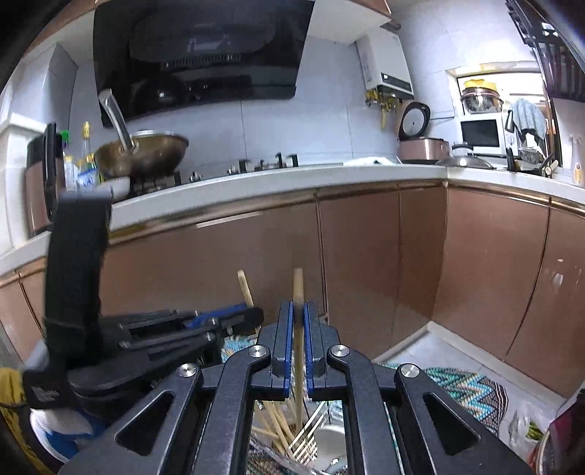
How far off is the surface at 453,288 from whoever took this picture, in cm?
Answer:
79.1
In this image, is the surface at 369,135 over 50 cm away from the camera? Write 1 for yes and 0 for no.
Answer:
1
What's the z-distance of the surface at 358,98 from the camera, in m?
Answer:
1.082
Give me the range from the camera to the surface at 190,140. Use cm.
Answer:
82.1
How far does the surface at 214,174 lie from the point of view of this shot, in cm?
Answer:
91.0
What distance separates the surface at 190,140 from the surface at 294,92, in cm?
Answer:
52.8
